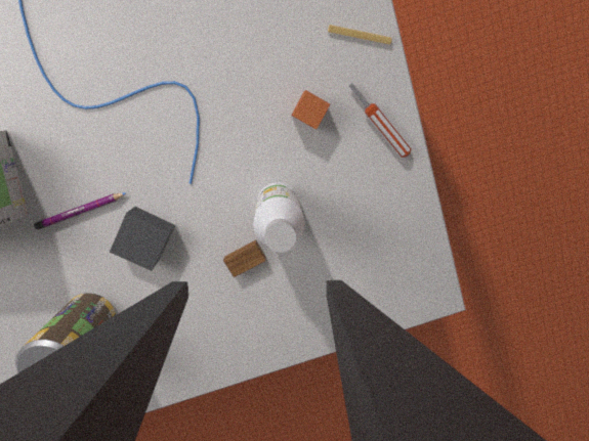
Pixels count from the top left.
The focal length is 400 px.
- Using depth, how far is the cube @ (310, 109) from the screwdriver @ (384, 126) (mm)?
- 93mm.
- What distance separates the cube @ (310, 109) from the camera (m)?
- 0.454m.
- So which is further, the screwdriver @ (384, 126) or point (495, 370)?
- Point (495, 370).
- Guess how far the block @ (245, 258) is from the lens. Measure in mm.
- 512mm.
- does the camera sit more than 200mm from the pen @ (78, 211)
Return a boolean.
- True
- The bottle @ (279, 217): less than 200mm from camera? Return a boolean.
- False
